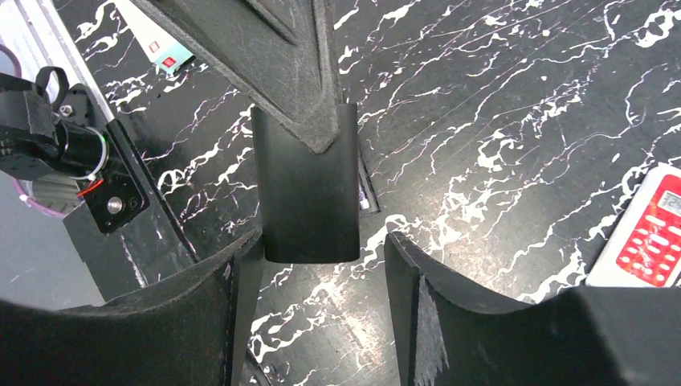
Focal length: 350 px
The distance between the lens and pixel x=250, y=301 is 12.3 centimeters.
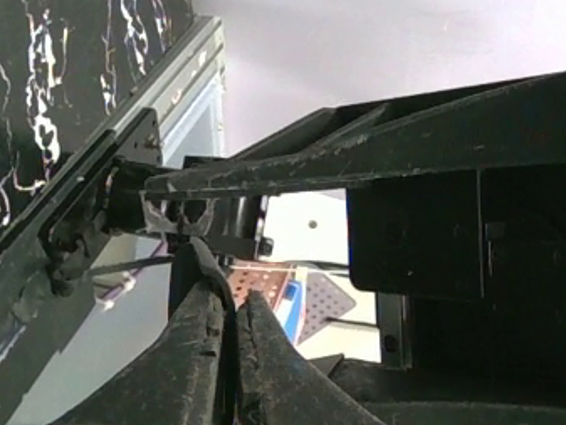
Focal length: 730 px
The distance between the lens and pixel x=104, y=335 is 66.0 centimeters.
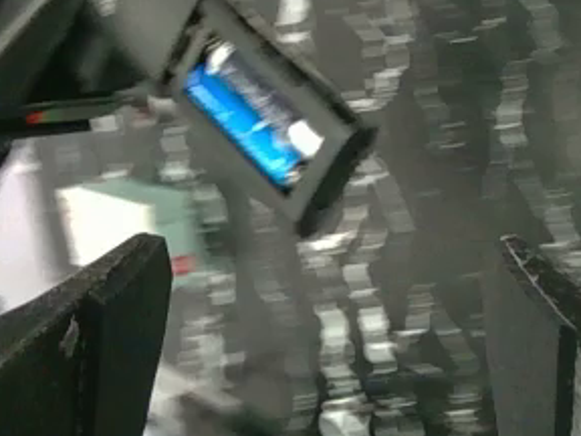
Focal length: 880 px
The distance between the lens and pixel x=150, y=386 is 14.2 centimeters.
